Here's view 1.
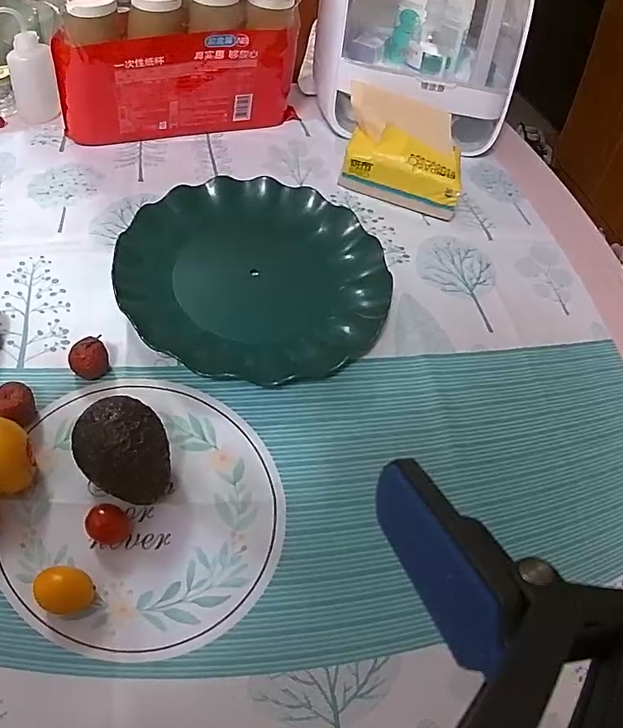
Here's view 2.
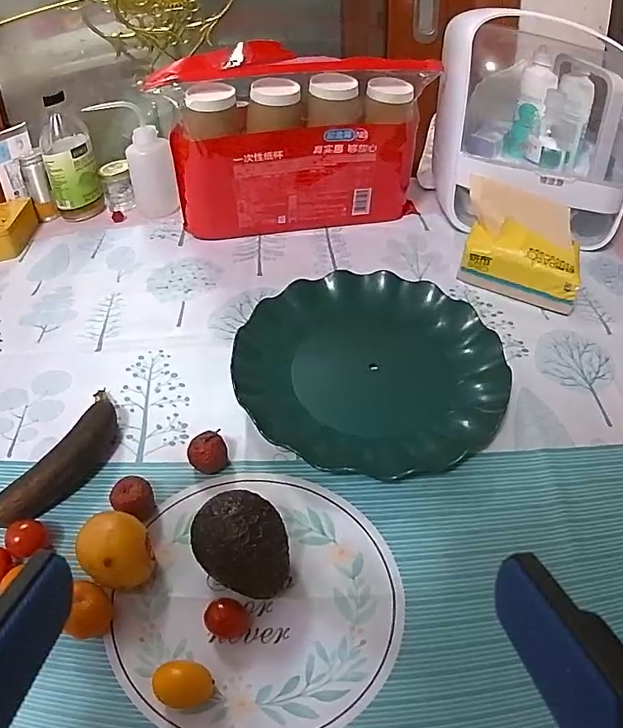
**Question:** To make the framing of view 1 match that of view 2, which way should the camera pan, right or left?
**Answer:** Left

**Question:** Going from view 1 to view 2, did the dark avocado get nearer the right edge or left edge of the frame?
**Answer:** Right edge

